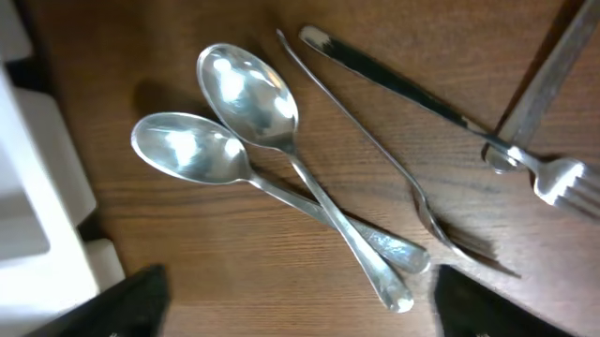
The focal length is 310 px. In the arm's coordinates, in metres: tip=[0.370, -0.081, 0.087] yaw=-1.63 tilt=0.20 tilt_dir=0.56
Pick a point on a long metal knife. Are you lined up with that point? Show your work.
Long metal knife: pixel (521, 123)
Spot straight below the gripper: (316, 183)
Error right in the image ≈ 0.109 m
Error up in the image ≈ 0.041 m
Image right, in the arm's axes = (cos(yaw), sin(yaw)) = (cos(-1.63), sin(-1.63)) = (-0.059, -0.998)
Image up, in the arm's axes = (-sin(yaw), cos(yaw)) = (0.998, -0.059)
Move = error right × image right + error up × image up = 0.109 × (-0.059, -0.998) + 0.041 × (0.998, -0.059) = (0.034, -0.111) m
New position = tip + move = (0.370, -0.081) + (0.034, -0.111) = (0.404, -0.192) m
Distance to move = √(0.034² + (-0.111)²) = 0.116 m
Lined up (within 0.02 m)? 0.116 ≥ 0.02, so no
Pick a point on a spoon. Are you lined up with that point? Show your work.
Spoon: pixel (245, 88)
Spot straight below the gripper: (316, 183)
Error right in the image ≈ -0.037 m
Error up in the image ≈ 0.057 m
Image right, in the arm's axes = (cos(yaw), sin(yaw)) = (cos(-1.63), sin(-1.63)) = (-0.059, -0.998)
Image up, in the arm's axes = (-sin(yaw), cos(yaw)) = (0.998, -0.059)
Move = error right × image right + error up × image up = -0.037 × (-0.059, -0.998) + 0.057 × (0.998, -0.059) = (0.059, 0.034) m
New position = tip + move = (0.370, -0.081) + (0.059, 0.034) = (0.429, -0.047) m
Distance to move = √(0.059² + 0.034²) = 0.068 m
Lined up (within 0.02 m)? 0.068 ≥ 0.02, so no
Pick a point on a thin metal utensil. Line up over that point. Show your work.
Thin metal utensil: pixel (567, 181)
Spot straight below the gripper: (316, 183)
Error right in the image ≈ 0.138 m
Error up in the image ≈ 0.009 m
Image right, in the arm's axes = (cos(yaw), sin(yaw)) = (cos(-1.63), sin(-1.63)) = (-0.059, -0.998)
Image up, in the arm's axes = (-sin(yaw), cos(yaw)) = (0.998, -0.059)
Move = error right × image right + error up × image up = 0.138 × (-0.059, -0.998) + 0.009 × (0.998, -0.059) = (0.001, -0.138) m
New position = tip + move = (0.370, -0.081) + (0.001, -0.138) = (0.371, -0.219) m
Distance to move = √(0.001² + (-0.138)²) = 0.138 m
Lined up before the move (within 0.02 m)? 0.138 ≥ 0.02, so no
